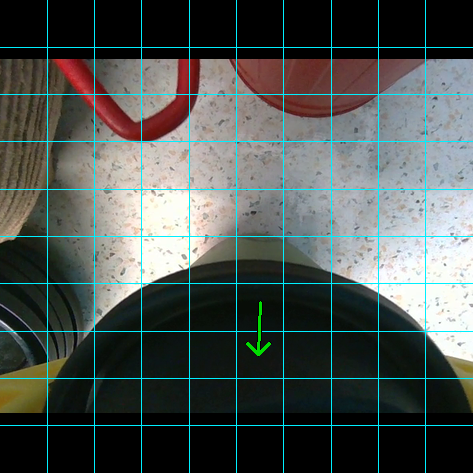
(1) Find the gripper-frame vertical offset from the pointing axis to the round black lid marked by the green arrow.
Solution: 0.036 metres up
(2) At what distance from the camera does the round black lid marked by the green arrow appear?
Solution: 0.049 metres
